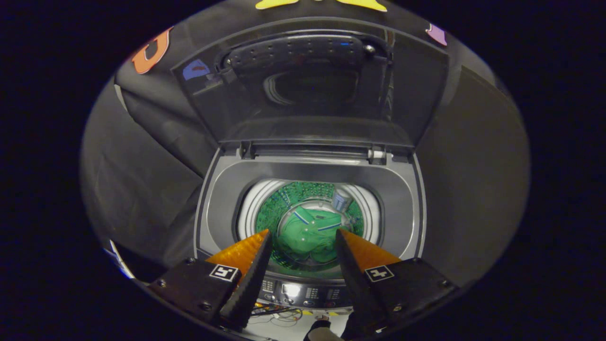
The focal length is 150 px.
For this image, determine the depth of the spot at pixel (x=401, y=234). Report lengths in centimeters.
I'd estimate 16.4 cm.
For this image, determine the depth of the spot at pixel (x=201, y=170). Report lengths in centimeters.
I'd estimate 86.8 cm.
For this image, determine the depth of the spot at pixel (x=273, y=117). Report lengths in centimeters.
I'd estimate 20.1 cm.
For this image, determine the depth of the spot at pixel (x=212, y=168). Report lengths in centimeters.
I'd estimate 22.7 cm.
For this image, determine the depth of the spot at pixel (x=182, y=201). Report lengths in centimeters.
I'd estimate 80.4 cm.
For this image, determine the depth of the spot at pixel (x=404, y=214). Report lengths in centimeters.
I'd estimate 17.3 cm.
